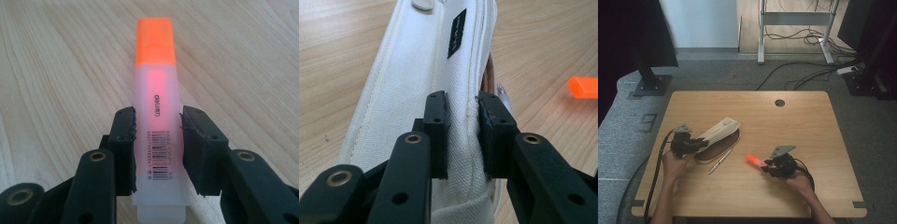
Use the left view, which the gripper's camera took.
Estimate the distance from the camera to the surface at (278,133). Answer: The depth of the surface at (278,133) is 5.0 inches.
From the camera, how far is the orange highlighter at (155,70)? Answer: In camera coordinates, the orange highlighter at (155,70) has a depth of 3.8 inches.
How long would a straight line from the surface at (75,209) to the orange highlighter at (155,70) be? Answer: The direct distance between the surface at (75,209) and the orange highlighter at (155,70) works out to 2.7 inches.
